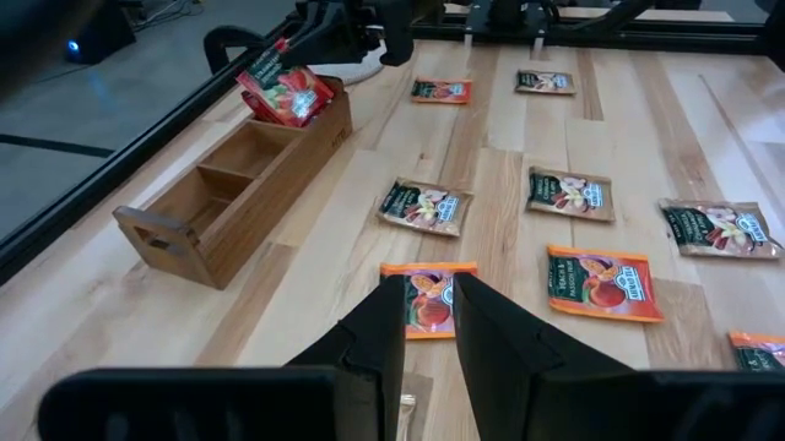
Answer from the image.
Suppose a half-photo thumbnail must exclude the wooden tray at [263, 184]. Which half, left or right, should it show? Format: JSON
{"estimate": "right"}

For a grab at the centre of this view, which way should the robot correct to get the wooden tray at [263, 184], left or right? Format: JSON
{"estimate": "left"}

